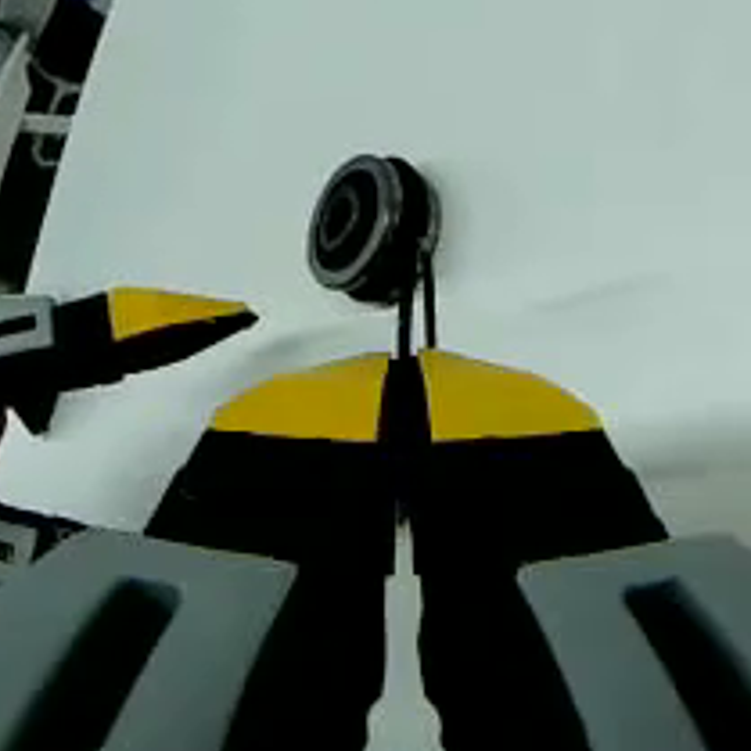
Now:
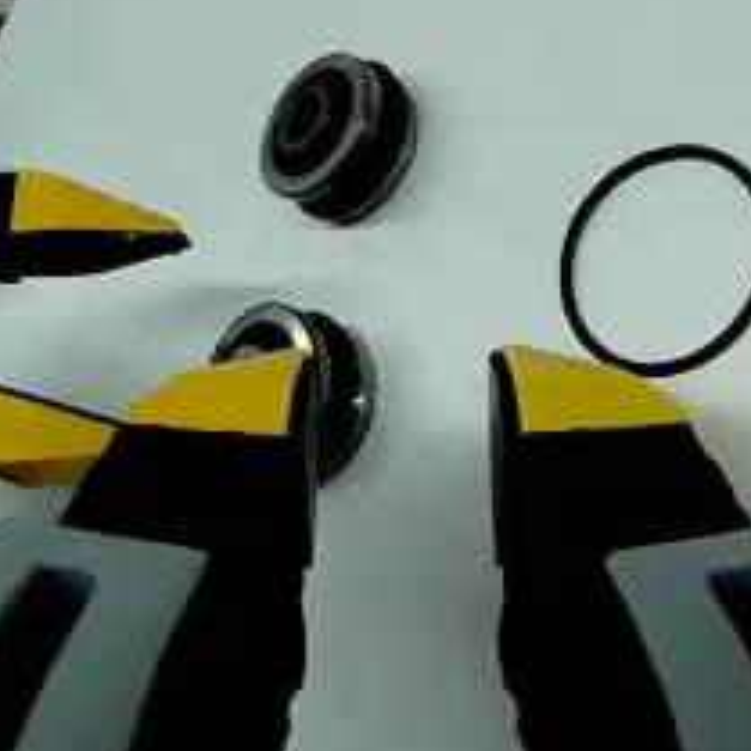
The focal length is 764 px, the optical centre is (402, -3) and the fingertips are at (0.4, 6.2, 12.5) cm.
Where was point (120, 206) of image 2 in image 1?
[199, 300]
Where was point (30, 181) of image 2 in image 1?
[120, 297]
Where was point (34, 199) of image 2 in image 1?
[126, 311]
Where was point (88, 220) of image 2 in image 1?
[172, 318]
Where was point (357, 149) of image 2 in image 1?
[387, 239]
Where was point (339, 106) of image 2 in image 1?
[367, 203]
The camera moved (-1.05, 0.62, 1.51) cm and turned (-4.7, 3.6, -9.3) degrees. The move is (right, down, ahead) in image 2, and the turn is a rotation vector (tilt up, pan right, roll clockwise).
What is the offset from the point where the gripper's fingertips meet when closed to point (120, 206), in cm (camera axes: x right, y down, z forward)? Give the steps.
Match in image 1: (199, 300)
Lens distortion: too large to triangulate
Depth by eye ≈ 18.3 cm
Right of the camera ≈ -7.3 cm
Down from the camera ≈ 5.4 cm
Offset = (right, down, depth) - fingertips = (-7.3, 5.4, 18.3) - (0.4, 6.2, 12.5) = (-7.7, -0.8, 5.8) cm
Is that point where the fingertips would close? no
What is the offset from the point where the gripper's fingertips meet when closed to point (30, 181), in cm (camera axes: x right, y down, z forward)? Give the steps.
Match in image 1: (120, 297)
Lens distortion: too large to triangulate
Depth by eye ≈ 18.3 cm
Right of the camera ≈ -9.9 cm
Down from the camera ≈ 4.9 cm
Offset = (right, down, depth) - fingertips = (-9.9, 4.9, 18.3) - (0.4, 6.2, 12.5) = (-10.3, -1.3, 5.8) cm
Is that point where the fingertips would close? no
